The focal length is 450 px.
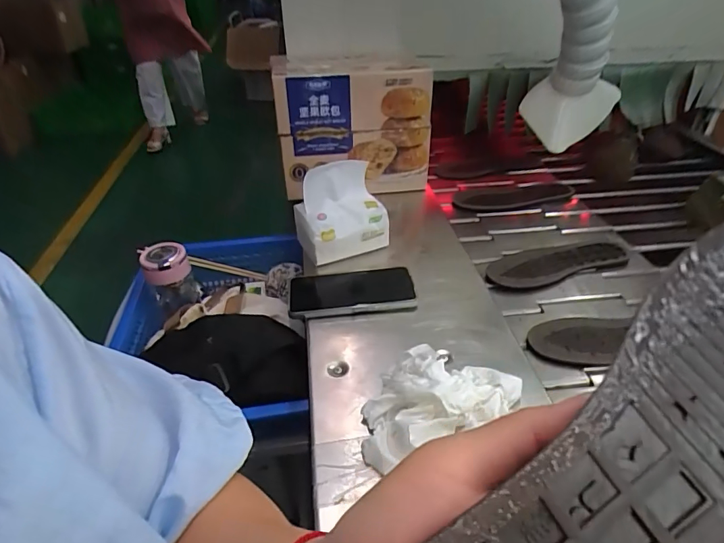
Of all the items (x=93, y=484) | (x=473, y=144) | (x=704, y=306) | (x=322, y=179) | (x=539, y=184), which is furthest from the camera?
(x=473, y=144)

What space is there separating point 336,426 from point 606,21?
712mm

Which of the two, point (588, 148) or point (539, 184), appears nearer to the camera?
point (539, 184)

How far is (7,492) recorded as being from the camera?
0.150m

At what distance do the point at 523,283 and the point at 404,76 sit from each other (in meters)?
0.398

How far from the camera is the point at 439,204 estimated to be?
0.887 metres

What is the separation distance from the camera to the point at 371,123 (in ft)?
2.550

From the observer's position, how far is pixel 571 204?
0.931m

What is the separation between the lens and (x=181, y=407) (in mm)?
269

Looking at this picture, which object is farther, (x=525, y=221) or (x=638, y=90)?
(x=638, y=90)

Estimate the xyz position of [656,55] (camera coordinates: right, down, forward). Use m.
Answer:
(0.670, -0.492, 1.014)

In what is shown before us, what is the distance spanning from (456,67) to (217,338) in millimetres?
783

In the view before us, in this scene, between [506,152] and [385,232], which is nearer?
[385,232]

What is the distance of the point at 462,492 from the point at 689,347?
87 mm

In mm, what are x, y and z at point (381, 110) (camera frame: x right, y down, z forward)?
(33, -274, 758)

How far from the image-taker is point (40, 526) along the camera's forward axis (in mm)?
155

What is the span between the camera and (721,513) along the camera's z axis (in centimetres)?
12.6

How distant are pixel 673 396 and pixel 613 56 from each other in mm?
1090

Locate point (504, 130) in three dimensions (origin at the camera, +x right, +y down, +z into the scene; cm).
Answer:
(40.4, -40.2, 126.6)

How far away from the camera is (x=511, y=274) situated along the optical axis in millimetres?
704

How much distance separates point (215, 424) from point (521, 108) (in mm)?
795

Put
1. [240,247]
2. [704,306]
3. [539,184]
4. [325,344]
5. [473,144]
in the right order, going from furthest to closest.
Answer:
1. [473,144]
2. [539,184]
3. [240,247]
4. [325,344]
5. [704,306]

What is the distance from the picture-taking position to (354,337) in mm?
553
